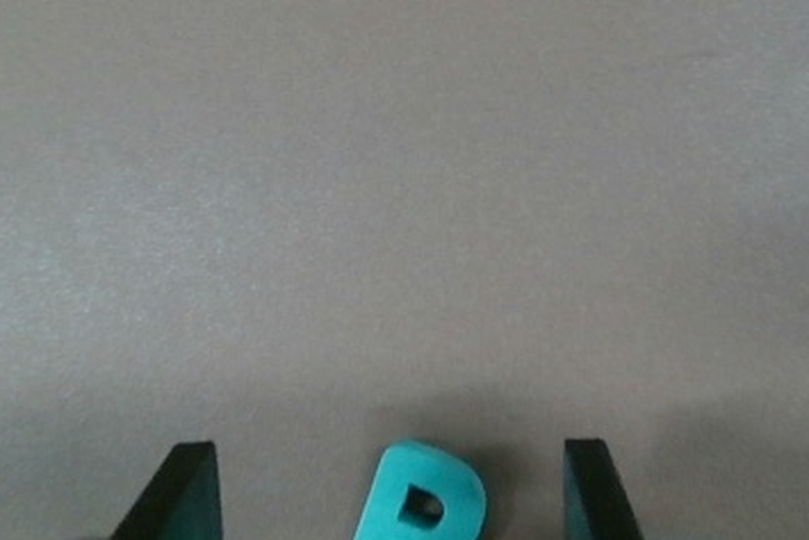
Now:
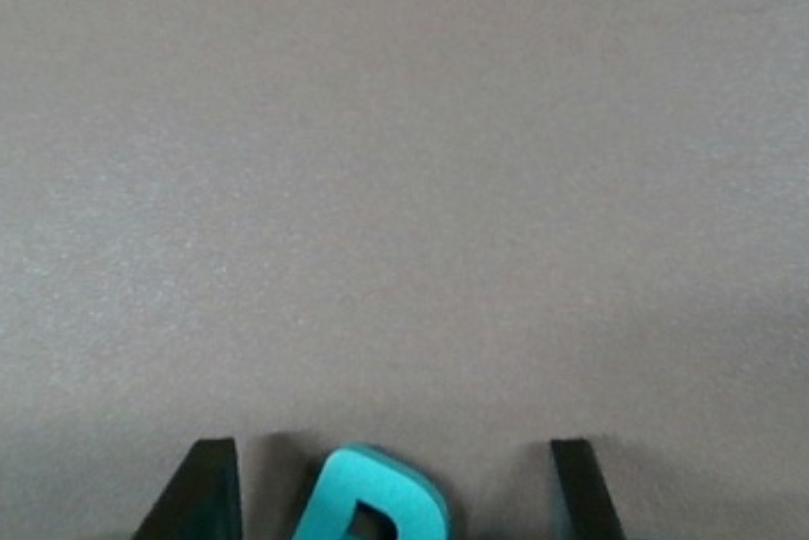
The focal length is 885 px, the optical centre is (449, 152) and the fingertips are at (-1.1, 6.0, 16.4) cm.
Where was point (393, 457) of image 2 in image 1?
[436, 444]
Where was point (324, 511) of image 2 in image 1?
[385, 491]
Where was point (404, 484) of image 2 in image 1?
[446, 468]
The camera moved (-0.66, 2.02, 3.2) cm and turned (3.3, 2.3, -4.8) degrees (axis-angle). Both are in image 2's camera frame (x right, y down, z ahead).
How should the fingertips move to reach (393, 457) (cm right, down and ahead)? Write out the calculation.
In image 1: (436, 444)
Lens distortion: small
With the camera's turn undone = (436, 444) rotated by (-3.3, -2.3, 4.8) degrees = (373, 499)
Disparity in y = 499 - 457 = 42 px
Pixels from centre = 499 - 152 = 347 px
Depth = (focal length * move down - pixels from centre * move ahead) / disparity = (885 * 2.02 - 347 * 3.2) / 42 = (1787.7 - 1110.4) / 42 = 677.3 / 42 = 16.1 cm
Right of the camera = (x - centre x) * depth / focal length = (393 - 449) * 16.1 / 885 = -1.0 cm
Down from the camera = (y - centre y) * depth / focal length = (457 - 152) * 16.1 / 885 = 5.5 cm
From the fingertips = (right, down, depth) - fingertips = (-1.0, 5.5, 16.1) - (-1.1, 6.0, 16.4) = (0.1, -0.5, -0.3) cm
Is that point where the fingertips would close? yes
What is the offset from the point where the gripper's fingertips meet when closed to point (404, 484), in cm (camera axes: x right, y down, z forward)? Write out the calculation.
In image 1: (446, 468)
Lens distortion: small
With the camera's turn undone = (446, 468) rotated by (-3.3, -2.3, 4.8) degrees = (381, 524)
Disparity in y = 524 - 484 = 40 px
Pixels from centre = 524 - 152 = 372 px
Depth = (focal length * move down - pixels from centre * move ahead) / disparity = (885 * 2.02 - 372 * 3.2) / 40 = (1787.7 - 1190.4) / 40 = 597.3 / 40 = 14.9 cm
Right of the camera = (x - centre x) * depth / focal length = (404 - 449) * 14.9 / 885 = -0.8 cm
Down from the camera = (y - centre y) * depth / focal length = (484 - 152) * 14.9 / 885 = 5.6 cm
From the fingertips = (right, down, depth) - fingertips = (-0.8, 5.6, 14.9) - (-1.1, 6.0, 16.4) = (0.3, -0.4, -1.5) cm
Is that point where the fingertips would close? yes
